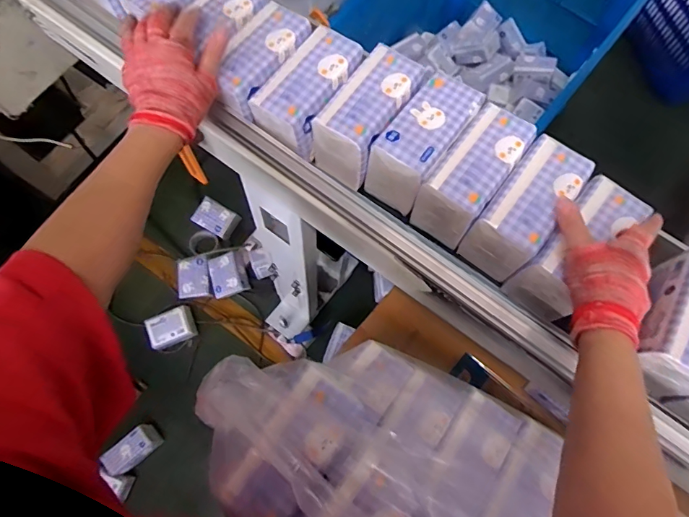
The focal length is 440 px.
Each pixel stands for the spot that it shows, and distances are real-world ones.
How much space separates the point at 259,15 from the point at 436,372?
41.9cm

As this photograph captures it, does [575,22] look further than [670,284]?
Yes

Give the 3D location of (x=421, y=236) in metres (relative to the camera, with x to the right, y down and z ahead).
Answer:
(0.087, -0.025, 0.498)

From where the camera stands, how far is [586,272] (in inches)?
14.02

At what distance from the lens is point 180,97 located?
0.412 m

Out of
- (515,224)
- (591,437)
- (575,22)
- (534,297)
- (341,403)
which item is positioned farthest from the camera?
(575,22)

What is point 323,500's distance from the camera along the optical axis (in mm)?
327

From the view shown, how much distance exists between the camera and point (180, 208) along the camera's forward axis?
146.0cm

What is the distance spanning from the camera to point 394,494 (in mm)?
330

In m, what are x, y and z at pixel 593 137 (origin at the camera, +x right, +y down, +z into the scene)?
(0.846, -0.412, 1.497)

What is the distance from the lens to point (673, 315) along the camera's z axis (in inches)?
15.24

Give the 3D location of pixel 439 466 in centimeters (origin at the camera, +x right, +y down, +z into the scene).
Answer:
(9.0, 19.6, 41.5)

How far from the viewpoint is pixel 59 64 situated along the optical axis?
715 millimetres

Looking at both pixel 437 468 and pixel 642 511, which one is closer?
pixel 642 511

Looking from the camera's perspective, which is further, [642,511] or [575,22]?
[575,22]

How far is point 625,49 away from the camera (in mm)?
1405

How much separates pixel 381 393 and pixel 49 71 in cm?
72.7

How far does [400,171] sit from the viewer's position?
1.403 ft

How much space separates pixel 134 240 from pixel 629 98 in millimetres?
1585

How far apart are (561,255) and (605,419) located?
147 millimetres

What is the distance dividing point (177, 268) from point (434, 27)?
48.01 inches

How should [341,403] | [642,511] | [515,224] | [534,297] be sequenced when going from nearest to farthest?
[642,511]
[341,403]
[515,224]
[534,297]

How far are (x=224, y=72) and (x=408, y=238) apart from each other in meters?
0.264
